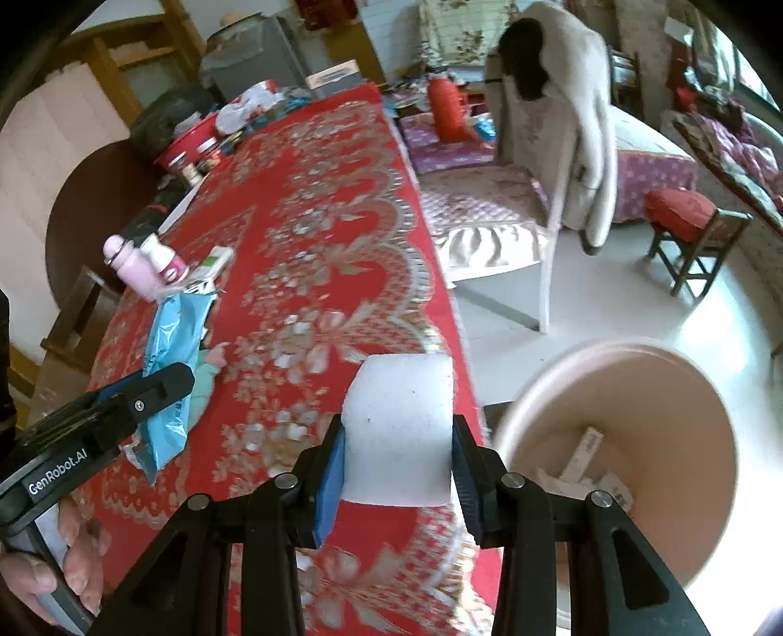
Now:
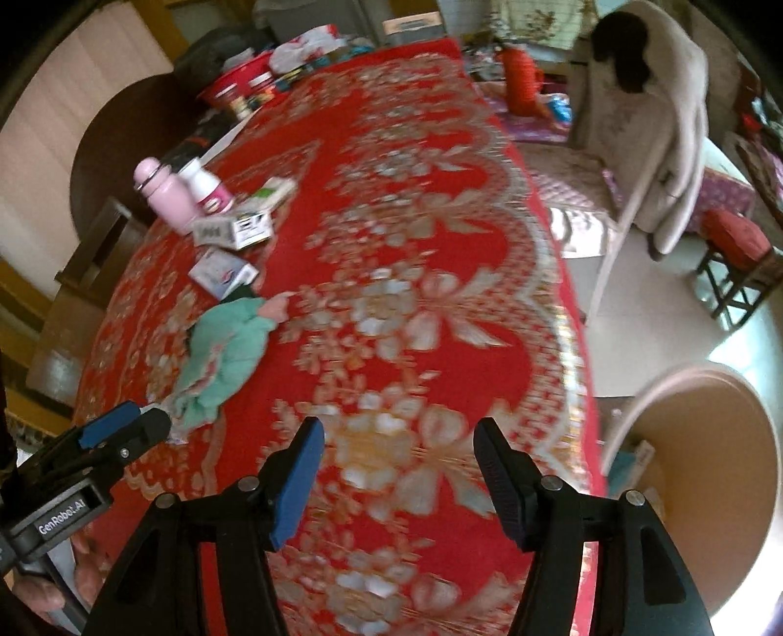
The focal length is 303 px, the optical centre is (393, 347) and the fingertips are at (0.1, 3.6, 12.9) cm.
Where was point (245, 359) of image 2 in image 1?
[198, 397]
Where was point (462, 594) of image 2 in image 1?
[362, 564]
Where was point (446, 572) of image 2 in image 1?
[347, 545]
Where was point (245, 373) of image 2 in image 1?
[200, 407]
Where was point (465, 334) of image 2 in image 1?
[348, 356]
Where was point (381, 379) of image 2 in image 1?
[290, 399]
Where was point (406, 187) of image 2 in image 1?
[314, 242]
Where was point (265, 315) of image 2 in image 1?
[210, 362]
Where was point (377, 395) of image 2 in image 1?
[287, 411]
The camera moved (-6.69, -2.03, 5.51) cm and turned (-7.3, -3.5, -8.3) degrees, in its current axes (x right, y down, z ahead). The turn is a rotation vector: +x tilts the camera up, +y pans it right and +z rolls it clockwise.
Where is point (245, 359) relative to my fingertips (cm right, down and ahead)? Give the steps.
In image 1: (198, 397)
Lens distortion: too large to triangulate
Estimated depth ≈ 20.3 cm
Right of the camera ≈ -10.9 cm
Down from the camera ≈ 0.9 cm
Offset = (right, down, depth) − fingertips = (-10.9, 0.9, 20.3) − (0.1, 3.6, 12.9) = (-11.0, -2.7, 7.4) cm
Is that point where the fingertips would close? no
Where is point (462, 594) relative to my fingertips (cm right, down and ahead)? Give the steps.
In image 1: (362, 564)
Lens distortion: too large to triangulate
Estimated depth ≈ 12.3 cm
Right of the camera ≈ 3.8 cm
Down from the camera ≈ 13.7 cm
Offset = (right, down, depth) − fingertips = (3.8, 13.7, 12.3) − (0.1, 3.6, 12.9) = (3.7, 10.1, -0.6) cm
Is that point where the fingertips would close? no
